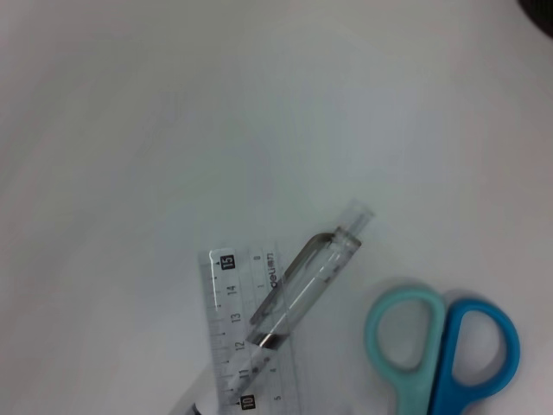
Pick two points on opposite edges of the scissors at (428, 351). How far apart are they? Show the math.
True span: about 5.2 cm
Endpoints: (366, 351), (519, 351)
Span in pixels = 519 - 366 = 153 px
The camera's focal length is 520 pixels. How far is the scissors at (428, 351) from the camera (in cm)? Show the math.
Depth = focal length * true span / span in pixels = 520 * 5.2 / 153 = 17.7 cm
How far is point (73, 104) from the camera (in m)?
0.209
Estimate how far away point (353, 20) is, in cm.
19.8
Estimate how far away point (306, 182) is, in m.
0.195
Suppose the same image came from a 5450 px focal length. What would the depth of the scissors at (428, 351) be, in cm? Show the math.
Depth = focal length * true span / span in pixels = 5450 * 5.2 / 153 = 185.2 cm
